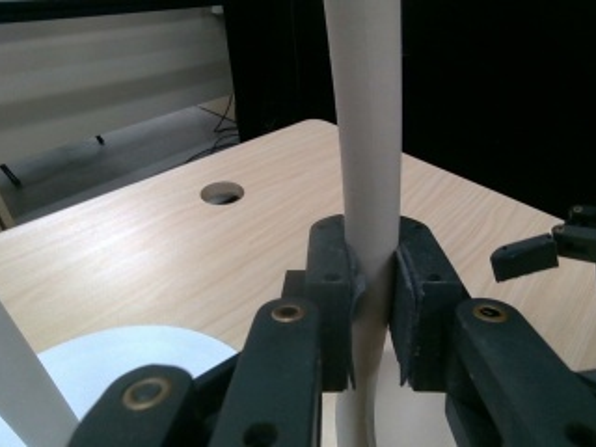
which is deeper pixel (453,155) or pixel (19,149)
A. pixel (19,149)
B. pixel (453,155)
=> A
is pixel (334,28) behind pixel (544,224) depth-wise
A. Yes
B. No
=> B
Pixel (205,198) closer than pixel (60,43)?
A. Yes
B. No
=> A
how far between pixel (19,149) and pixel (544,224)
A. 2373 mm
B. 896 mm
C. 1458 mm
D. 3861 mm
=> C
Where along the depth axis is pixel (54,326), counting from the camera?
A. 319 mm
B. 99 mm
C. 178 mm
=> A
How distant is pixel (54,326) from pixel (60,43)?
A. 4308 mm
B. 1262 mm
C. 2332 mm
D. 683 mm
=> B
